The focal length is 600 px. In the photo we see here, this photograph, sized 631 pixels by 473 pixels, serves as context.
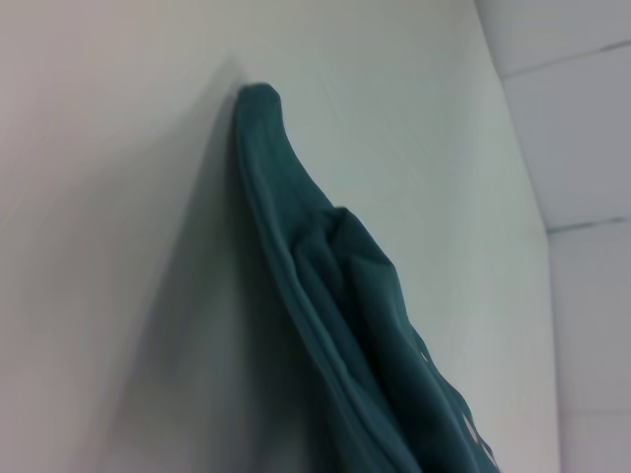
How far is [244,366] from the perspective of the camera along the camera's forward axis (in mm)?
253

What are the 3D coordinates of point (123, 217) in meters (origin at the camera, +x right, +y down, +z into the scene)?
(-0.064, -0.008, 0.207)

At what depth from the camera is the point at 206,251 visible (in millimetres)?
243

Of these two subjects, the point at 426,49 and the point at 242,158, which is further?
the point at 426,49

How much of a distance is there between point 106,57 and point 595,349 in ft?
3.332

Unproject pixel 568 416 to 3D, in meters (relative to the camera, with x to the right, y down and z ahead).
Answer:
(0.420, 0.285, 0.982)

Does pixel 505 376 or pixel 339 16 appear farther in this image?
pixel 505 376

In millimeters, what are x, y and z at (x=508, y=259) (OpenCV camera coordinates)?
(270, 26, 817)

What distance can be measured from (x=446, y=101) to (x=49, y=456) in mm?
570

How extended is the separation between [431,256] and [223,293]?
0.301 meters

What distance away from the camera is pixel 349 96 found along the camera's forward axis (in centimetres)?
40.9

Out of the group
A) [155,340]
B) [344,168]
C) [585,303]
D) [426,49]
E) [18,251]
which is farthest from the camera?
[585,303]

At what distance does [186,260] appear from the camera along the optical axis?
23.2 centimetres

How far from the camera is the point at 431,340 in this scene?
0.477m

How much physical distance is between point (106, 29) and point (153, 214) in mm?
67

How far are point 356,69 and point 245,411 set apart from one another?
0.885ft

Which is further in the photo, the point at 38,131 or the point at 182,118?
the point at 182,118

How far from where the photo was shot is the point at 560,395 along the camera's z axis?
1.007 meters

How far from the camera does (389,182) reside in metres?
0.454

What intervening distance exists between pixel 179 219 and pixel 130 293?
40mm

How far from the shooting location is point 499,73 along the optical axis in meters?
0.972

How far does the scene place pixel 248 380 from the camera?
0.254 m

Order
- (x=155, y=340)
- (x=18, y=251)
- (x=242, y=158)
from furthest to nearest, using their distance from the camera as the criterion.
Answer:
(x=242, y=158) → (x=155, y=340) → (x=18, y=251)
